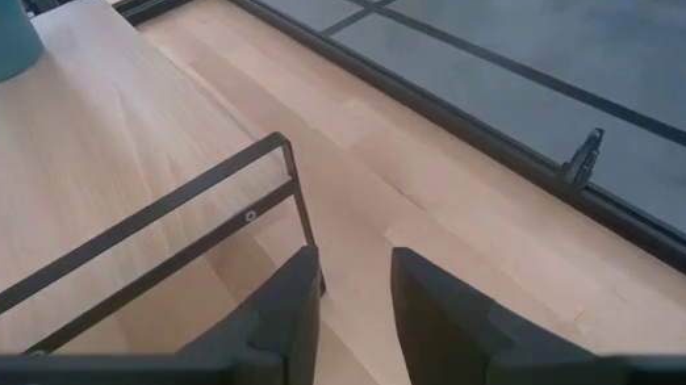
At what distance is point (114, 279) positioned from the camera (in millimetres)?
212

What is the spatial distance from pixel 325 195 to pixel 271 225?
64 mm

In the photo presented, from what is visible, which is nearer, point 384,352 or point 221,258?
point 384,352

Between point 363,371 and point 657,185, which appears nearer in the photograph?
point 363,371

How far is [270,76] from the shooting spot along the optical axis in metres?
0.59

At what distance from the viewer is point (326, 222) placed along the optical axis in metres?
0.42

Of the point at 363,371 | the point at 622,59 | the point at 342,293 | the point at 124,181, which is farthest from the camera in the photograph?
the point at 622,59

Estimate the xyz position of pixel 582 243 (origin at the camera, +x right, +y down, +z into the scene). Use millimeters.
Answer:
(212, 46, 388)

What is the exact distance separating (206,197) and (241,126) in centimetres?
7.9

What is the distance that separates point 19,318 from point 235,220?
116 mm

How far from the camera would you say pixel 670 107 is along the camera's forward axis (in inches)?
65.12

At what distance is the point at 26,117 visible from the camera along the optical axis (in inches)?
12.60

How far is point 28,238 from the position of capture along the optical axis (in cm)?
24.2

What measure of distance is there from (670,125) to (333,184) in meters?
1.67

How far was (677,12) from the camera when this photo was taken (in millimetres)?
2047

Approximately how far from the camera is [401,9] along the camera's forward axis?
2.26 meters

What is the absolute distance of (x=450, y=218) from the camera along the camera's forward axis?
0.41m

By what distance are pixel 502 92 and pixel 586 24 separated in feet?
2.14

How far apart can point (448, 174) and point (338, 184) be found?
4.51 inches

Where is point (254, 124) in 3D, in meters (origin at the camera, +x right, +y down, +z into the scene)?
(-0.109, -0.084, 0.526)

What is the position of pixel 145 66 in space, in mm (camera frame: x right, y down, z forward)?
(-166, -106, 353)

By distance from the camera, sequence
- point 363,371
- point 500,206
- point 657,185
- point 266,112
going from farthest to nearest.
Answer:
point 657,185
point 266,112
point 500,206
point 363,371

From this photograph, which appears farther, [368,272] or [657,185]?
[657,185]
